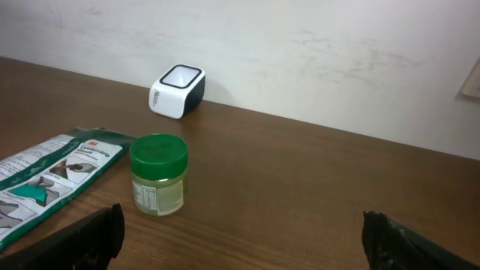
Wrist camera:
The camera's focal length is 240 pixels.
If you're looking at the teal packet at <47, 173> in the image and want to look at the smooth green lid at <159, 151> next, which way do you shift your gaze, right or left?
right
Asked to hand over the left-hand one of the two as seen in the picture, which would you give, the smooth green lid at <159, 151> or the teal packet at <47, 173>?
the teal packet
